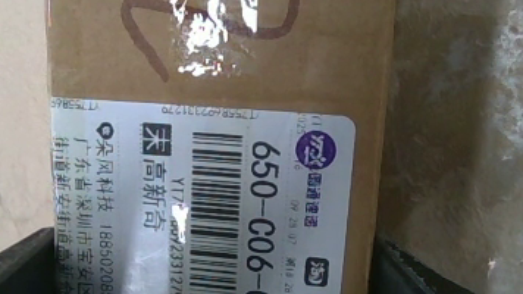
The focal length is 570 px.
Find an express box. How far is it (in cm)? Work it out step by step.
Pixel: (222, 87)
Opposite edges: (52, 144), (381, 144)
Size in pixels = 381 − 52 = 329 px
Physical size ≈ 6.8 cm
Depth = focal length × physical size ÷ size in pixels = 570 × 6.8 ÷ 329 = 11.8 cm
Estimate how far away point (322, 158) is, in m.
0.116
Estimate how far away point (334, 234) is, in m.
0.119
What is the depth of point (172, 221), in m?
0.123
